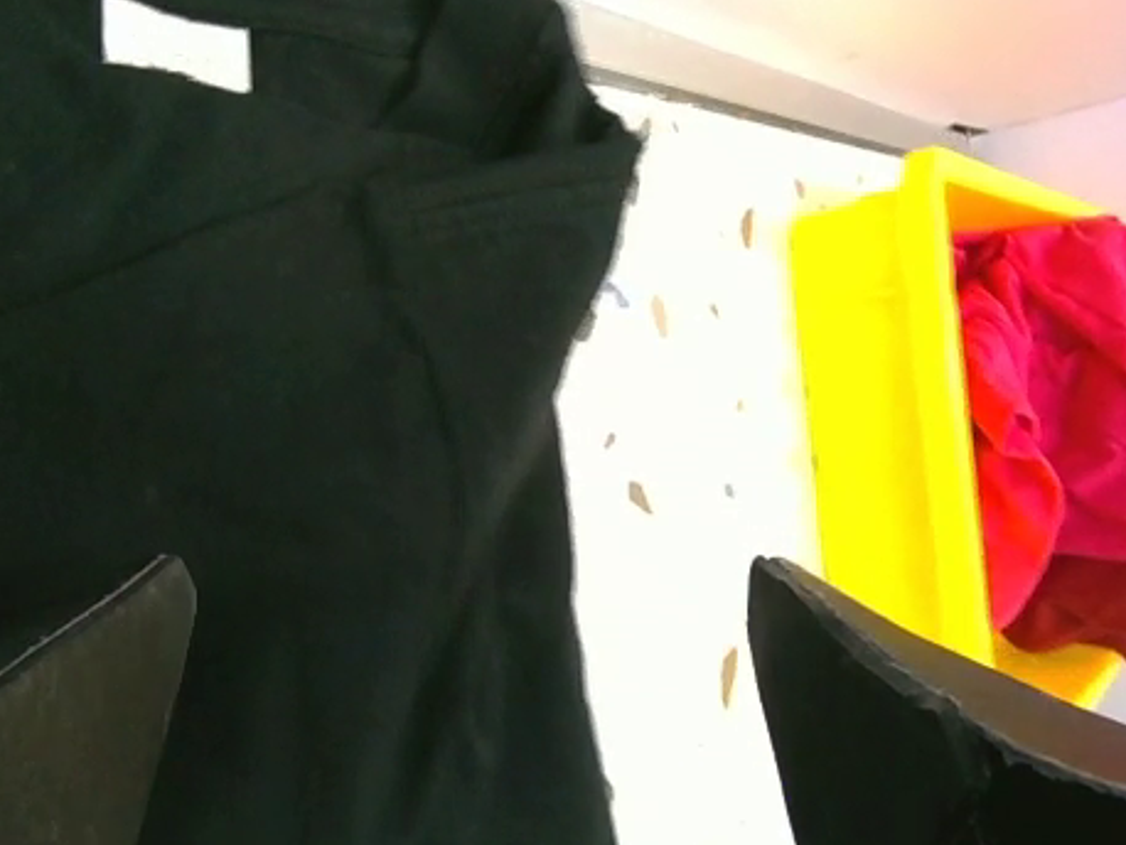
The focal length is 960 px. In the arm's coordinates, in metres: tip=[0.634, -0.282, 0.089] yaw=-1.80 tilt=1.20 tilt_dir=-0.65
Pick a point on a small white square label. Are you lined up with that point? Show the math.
Small white square label: at (143, 38)
Spot straight below the gripper: (276, 575)
Gap right in the image ≈ -0.031 m
Gap up in the image ≈ 0.102 m
Image right, in the arm's axes = (cos(yaw), sin(yaw)) = (cos(-1.80), sin(-1.80)) = (-0.227, -0.974)
Image up, in the arm's axes = (-sin(yaw), cos(yaw)) = (0.974, -0.227)
Move = gap right × image right + gap up × image up = -0.031 × (-0.227, -0.974) + 0.102 × (0.974, -0.227) = (0.106, 0.007) m
New position = tip + move = (0.634, -0.282) + (0.106, 0.007) = (0.740, -0.275) m
Length of the move = √(0.106² + 0.007²) = 0.106 m
Lined up (within 0.02 m)? 0.106 ≥ 0.02, so no
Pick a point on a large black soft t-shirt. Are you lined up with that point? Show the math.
Large black soft t-shirt: at (67, 315)
Spot straight below the gripper: (276, 575)
Gap right in the image ≈ -0.042 m
Gap up in the image ≈ 0.044 m
Image right, in the arm's axes = (cos(yaw), sin(yaw)) = (cos(-1.80), sin(-1.80)) = (-0.227, -0.974)
Image up, in the arm's axes = (-sin(yaw), cos(yaw)) = (0.974, -0.227)
Move = gap right × image right + gap up × image up = -0.042 × (-0.227, -0.974) + 0.044 × (0.974, -0.227) = (0.052, 0.031) m
New position = tip + move = (0.634, -0.282) + (0.052, 0.031) = (0.686, -0.251) m
Length of the move = √(0.052² + 0.031²) = 0.061 m
Lined up (within 0.02 m)? 0.061 ≥ 0.02, so no
